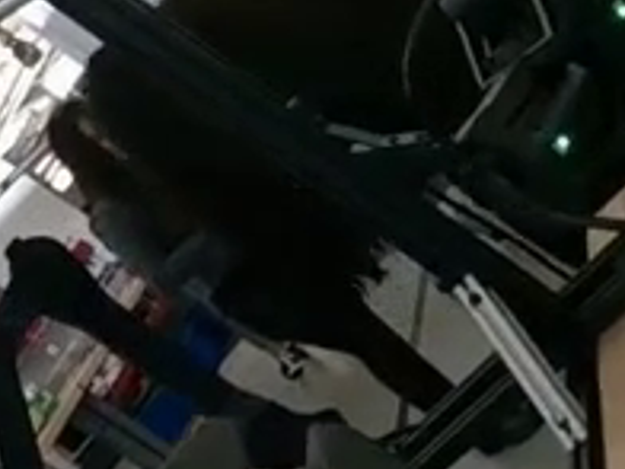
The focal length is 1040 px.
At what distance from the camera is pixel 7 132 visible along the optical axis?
4924 mm

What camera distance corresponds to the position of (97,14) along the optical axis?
0.751 m

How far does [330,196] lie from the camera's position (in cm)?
79.6

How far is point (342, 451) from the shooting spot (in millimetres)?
96

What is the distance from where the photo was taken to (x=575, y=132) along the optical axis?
52.8 centimetres

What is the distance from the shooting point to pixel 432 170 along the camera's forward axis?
0.793 m

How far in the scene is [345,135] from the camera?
0.788 meters

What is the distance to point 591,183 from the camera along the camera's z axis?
53.5 centimetres
